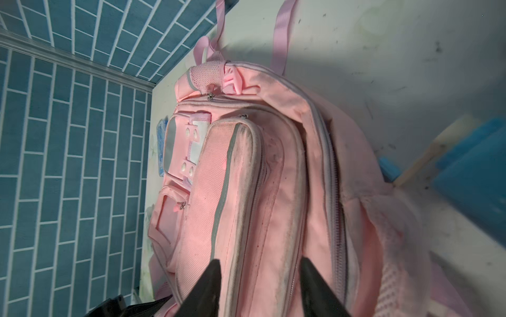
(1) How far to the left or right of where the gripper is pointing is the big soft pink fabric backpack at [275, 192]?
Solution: right by 0.017 metres
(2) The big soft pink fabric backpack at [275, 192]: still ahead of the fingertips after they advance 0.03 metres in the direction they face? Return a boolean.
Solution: true
